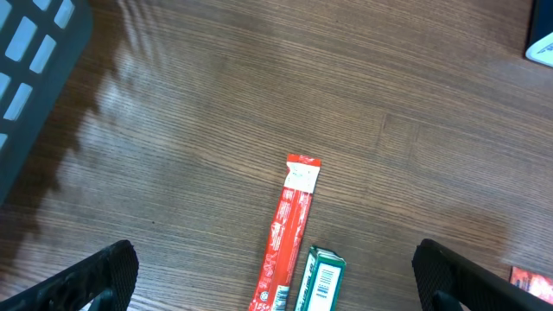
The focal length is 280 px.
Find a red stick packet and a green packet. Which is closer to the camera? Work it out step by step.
Red stick packet: pixel (304, 167), depth ≈ 25.3 cm
Green packet: pixel (325, 264), depth ≈ 22.4 cm
Comparison: 22.4 < 25.3
Closer to the camera: green packet
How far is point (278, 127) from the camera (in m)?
0.26
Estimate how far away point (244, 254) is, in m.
0.25
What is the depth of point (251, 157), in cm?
25.6
